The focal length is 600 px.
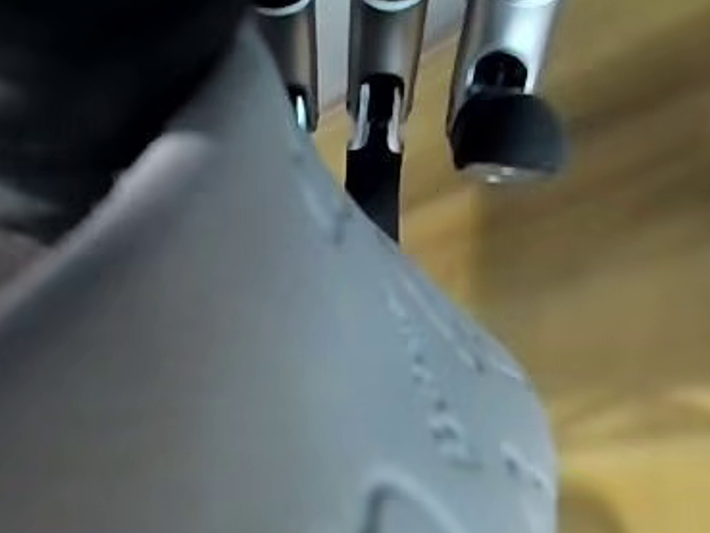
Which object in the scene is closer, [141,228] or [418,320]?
[141,228]

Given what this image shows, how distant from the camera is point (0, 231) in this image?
0.060 metres

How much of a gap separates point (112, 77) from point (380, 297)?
1.65 inches

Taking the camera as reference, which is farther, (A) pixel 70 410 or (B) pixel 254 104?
(B) pixel 254 104

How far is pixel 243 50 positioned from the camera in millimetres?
72

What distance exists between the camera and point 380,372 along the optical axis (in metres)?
0.075

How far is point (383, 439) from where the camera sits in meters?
0.072

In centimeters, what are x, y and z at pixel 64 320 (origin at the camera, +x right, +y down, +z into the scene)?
(-2.6, 0.5, 5.1)

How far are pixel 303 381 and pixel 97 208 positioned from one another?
0.096 ft

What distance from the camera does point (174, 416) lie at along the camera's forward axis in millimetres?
53

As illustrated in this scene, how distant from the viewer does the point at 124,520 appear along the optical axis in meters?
0.048

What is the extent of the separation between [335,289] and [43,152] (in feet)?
0.119

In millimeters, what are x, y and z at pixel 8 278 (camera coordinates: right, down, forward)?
(-35, 1, 57)

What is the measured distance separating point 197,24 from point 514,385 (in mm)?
77

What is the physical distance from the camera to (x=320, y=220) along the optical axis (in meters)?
0.073

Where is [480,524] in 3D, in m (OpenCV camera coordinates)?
(0.016, 0.034, 0.084)

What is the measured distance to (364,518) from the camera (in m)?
0.065

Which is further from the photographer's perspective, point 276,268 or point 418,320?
point 418,320

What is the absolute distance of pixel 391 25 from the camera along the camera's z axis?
129 millimetres

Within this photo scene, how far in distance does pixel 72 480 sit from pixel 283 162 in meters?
0.041
